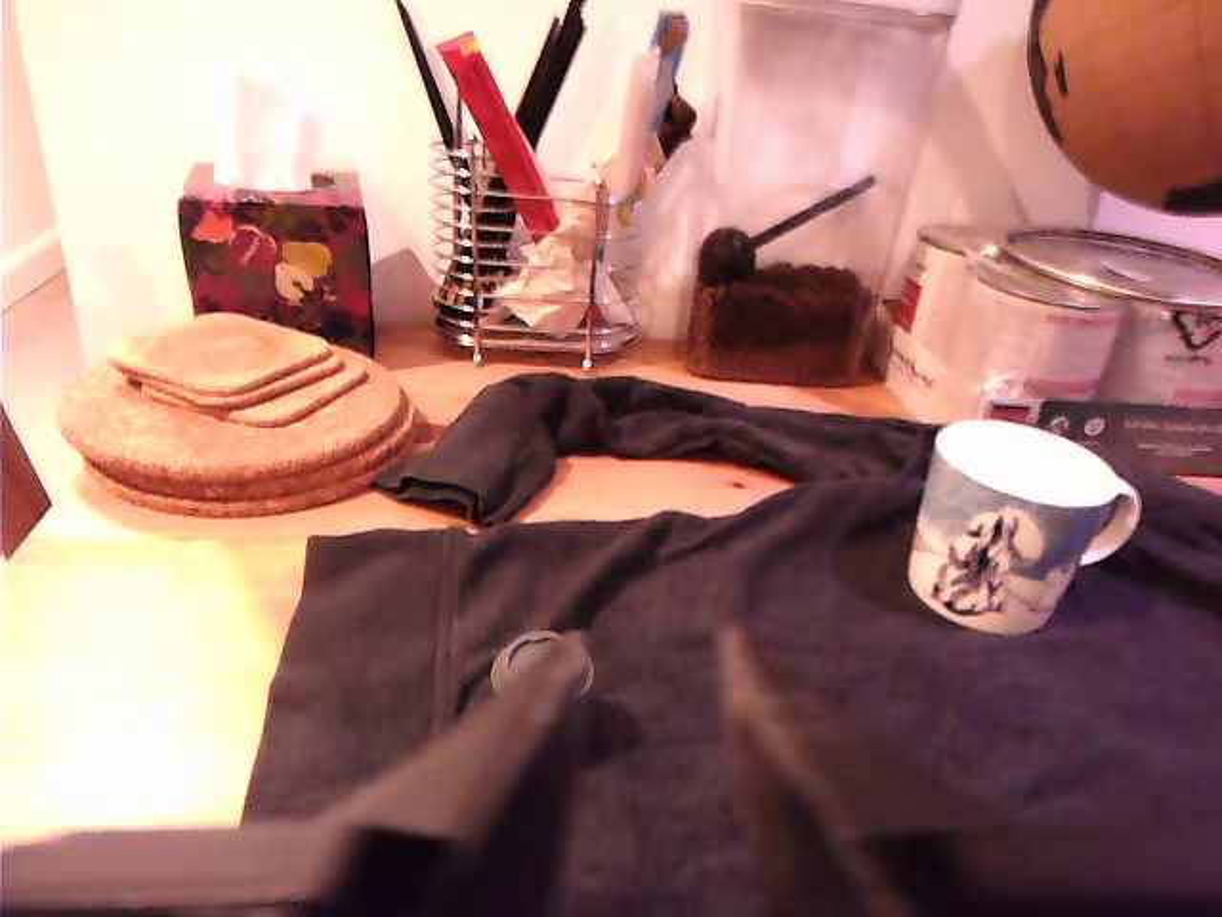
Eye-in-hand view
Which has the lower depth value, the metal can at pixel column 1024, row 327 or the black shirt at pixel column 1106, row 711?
The closer one is the black shirt.

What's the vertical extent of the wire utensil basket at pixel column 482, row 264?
It's 0.141 metres tall.

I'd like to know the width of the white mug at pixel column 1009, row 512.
It's about 0.104 metres across.

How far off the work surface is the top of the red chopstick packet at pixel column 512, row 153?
Its top is 0.218 metres up.

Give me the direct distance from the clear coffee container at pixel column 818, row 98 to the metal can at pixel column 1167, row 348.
Roughly 0.307 metres in a straight line.

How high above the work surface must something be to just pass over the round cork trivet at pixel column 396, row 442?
Its top is 0.019 metres up.

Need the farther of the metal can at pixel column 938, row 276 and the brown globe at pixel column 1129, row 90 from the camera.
The metal can is further.

